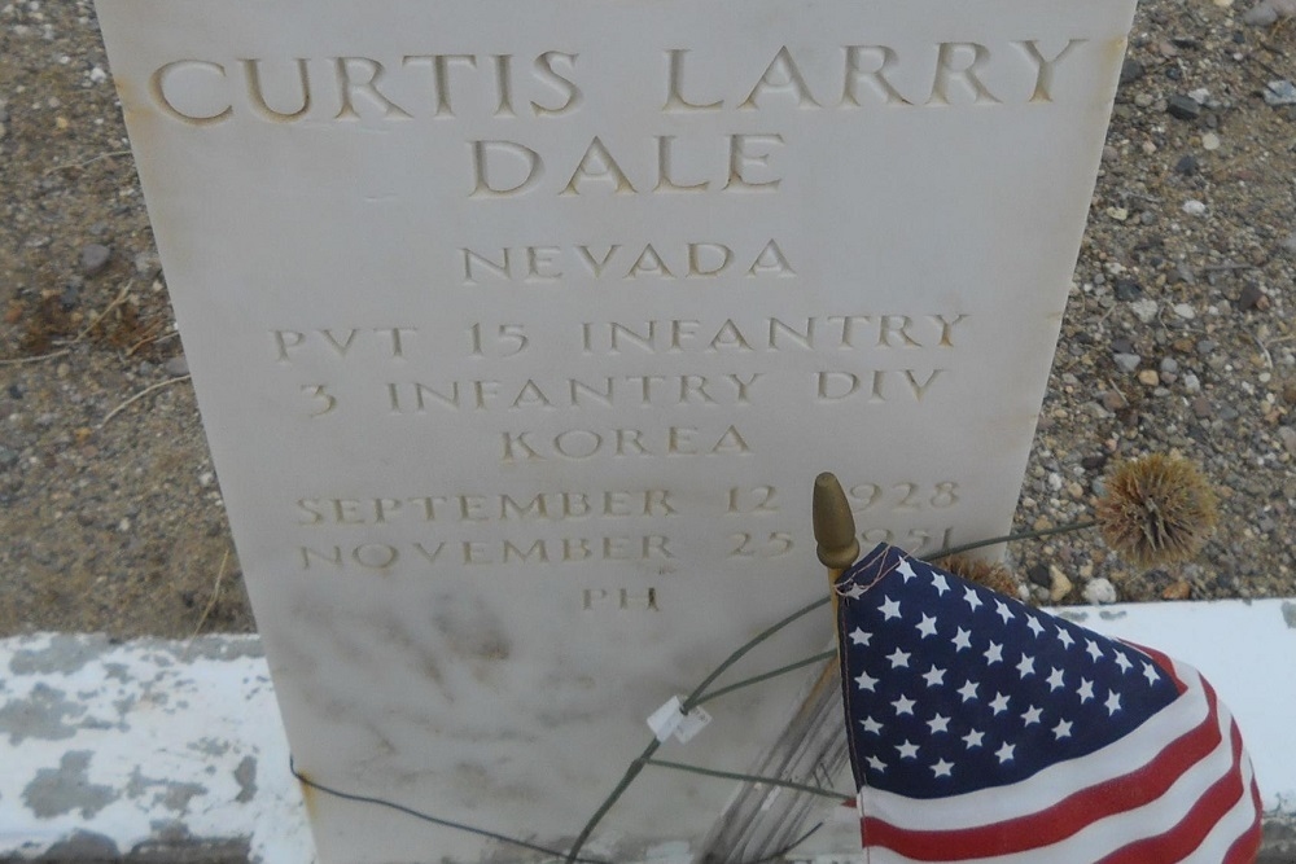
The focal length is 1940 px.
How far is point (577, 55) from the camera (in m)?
0.524
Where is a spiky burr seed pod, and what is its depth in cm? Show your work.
Location: (1156, 511)
Edges: (1098, 523), (1215, 498)
Apparent span = sqrt((1215 - 1098)**2 + (523 - 498)**2) = 120 px
True span ~ 3.8 cm
Depth = focal length * true span / apparent span = 1940 * 3.8 / 120 = 61.4 cm
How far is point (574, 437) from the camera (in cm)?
62.0
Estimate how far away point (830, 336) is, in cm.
59.1
